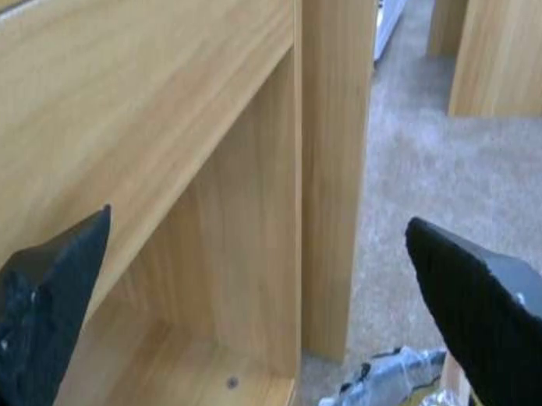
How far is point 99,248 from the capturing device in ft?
0.359

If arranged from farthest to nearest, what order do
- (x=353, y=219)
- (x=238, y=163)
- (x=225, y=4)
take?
(x=353, y=219) → (x=238, y=163) → (x=225, y=4)

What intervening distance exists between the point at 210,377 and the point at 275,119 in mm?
270

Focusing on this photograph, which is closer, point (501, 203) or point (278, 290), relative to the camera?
point (278, 290)

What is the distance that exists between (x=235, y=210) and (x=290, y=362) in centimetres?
17.0

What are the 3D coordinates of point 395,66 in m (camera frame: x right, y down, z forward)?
(0.416, -0.343, 1.354)

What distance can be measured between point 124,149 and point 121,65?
0.072 feet

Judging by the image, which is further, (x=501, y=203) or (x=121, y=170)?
(x=501, y=203)

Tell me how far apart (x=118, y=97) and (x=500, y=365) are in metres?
0.129

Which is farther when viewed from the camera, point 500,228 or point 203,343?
point 500,228

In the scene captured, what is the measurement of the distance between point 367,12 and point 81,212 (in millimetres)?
313

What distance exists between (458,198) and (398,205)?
0.408ft

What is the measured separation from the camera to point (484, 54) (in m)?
0.953

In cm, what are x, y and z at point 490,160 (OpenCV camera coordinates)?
(50.7, -7.1, 94.2)

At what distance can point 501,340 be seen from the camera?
10.0 centimetres

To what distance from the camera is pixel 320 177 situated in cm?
45.0

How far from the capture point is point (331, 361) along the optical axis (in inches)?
23.16

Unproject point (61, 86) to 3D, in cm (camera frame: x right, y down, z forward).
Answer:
(-6.3, -2.6, 10.8)

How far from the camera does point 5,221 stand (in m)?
0.092

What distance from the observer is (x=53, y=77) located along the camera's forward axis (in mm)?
106

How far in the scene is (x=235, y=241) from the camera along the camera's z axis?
39.9 centimetres

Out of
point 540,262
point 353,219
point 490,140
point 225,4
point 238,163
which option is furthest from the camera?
point 490,140

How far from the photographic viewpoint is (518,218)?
31.74 inches
